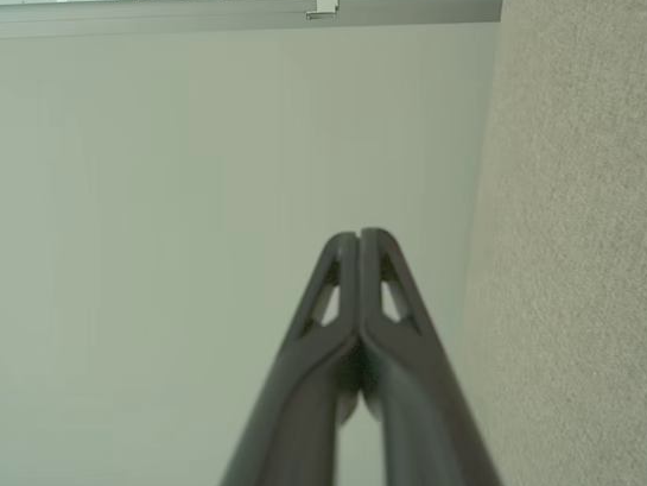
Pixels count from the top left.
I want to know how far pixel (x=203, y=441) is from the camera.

around 80.0 cm

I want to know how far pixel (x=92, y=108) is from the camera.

around 55.5 cm

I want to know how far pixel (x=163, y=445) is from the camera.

around 77.9 cm

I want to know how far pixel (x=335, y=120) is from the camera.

around 59.0 cm

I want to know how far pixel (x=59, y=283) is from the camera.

around 65.3 cm

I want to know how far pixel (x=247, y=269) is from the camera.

around 65.6 cm

